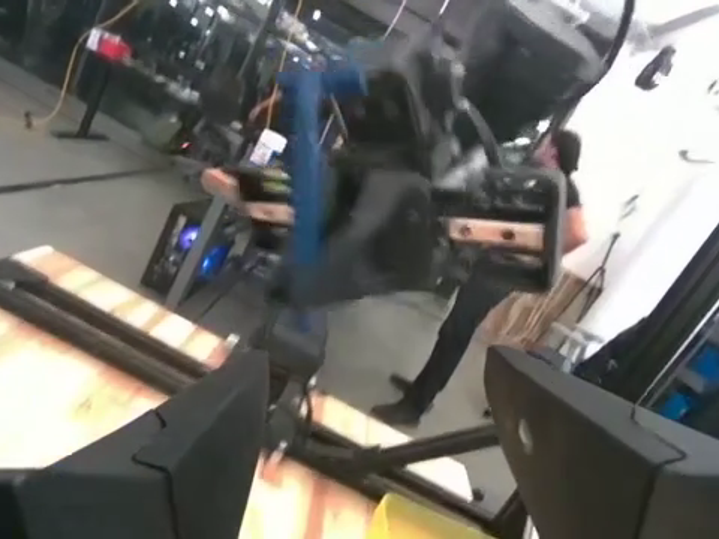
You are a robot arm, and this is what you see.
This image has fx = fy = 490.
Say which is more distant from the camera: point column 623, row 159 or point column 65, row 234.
Point column 623, row 159.

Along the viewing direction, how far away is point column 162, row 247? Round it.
8 ft.

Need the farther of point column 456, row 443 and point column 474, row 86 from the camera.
Point column 456, row 443.

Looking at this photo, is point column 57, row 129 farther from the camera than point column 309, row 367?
Yep.

